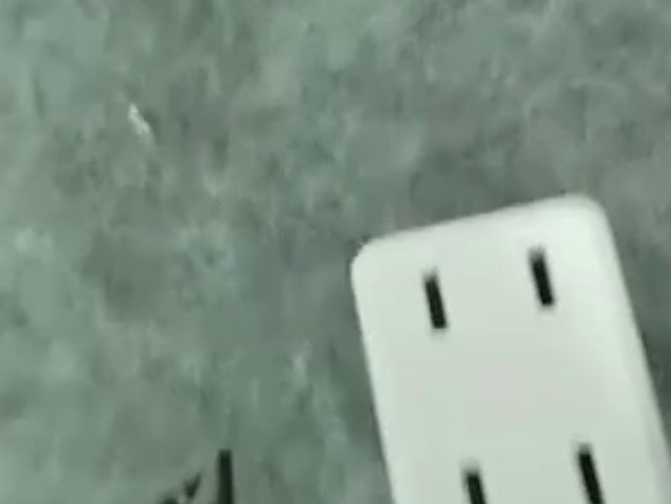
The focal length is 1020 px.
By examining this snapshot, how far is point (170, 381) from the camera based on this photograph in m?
0.117

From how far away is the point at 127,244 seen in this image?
112 mm

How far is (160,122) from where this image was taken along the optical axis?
4.24 inches

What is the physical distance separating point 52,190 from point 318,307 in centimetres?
3.2

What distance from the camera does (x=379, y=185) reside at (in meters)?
0.112

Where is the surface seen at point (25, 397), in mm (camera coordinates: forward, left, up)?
(118, 36, -17)

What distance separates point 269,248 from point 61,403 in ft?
0.100

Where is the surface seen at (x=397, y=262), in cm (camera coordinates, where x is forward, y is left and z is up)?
(10.7, -0.6, -0.1)

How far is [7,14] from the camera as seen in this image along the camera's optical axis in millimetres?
104

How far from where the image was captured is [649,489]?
102mm

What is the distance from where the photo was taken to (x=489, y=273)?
106 mm

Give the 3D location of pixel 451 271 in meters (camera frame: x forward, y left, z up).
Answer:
(0.106, -0.012, -0.002)

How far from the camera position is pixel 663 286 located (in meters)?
0.116

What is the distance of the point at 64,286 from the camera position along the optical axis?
114 millimetres
